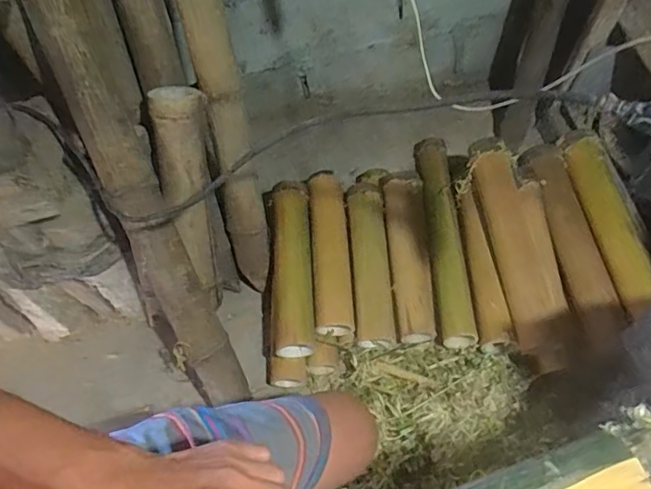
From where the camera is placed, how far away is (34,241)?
2.498 feet

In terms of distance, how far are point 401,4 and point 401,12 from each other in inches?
0.78

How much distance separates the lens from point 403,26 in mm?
1121

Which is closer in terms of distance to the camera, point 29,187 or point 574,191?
point 29,187

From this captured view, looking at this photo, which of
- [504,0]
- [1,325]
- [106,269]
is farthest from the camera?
[504,0]

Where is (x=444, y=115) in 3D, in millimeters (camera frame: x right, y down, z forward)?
(276, -299, 1162)

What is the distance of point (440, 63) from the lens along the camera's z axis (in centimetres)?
122.7

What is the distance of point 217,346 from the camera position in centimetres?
84.3

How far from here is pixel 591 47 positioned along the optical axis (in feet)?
3.41

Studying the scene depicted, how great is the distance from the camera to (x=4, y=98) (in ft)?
2.41

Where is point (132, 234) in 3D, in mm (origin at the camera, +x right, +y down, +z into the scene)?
(-282, -15, 737)

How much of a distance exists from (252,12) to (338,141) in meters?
0.34

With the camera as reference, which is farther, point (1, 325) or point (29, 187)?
point (1, 325)

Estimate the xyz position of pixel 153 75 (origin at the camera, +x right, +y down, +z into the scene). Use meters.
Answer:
(-0.273, -0.267, 0.800)

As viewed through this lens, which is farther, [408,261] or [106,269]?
[408,261]

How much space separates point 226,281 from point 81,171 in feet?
1.08

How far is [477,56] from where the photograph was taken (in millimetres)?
1239

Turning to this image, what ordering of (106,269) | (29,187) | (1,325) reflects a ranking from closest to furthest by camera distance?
(29,187)
(106,269)
(1,325)

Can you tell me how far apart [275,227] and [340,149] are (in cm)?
31.9

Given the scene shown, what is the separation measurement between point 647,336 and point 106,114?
714 millimetres

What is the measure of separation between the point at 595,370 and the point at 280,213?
0.61 metres

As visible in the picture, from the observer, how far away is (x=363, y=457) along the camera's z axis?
2.054 feet

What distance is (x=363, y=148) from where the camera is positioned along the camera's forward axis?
3.929 feet
